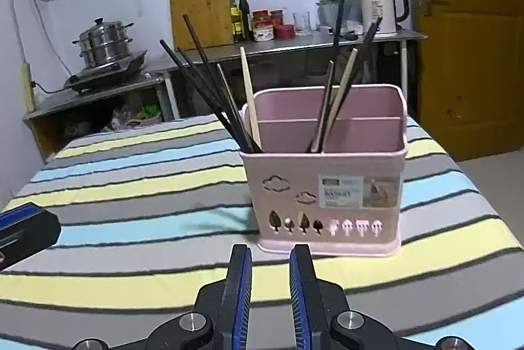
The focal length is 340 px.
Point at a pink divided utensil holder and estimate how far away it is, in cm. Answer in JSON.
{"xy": [338, 199], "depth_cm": 29.1}
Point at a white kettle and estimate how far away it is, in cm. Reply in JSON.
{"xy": [378, 3], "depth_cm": 118.6}
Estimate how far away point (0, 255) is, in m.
0.112
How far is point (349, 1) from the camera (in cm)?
137.7
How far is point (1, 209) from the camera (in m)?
1.161
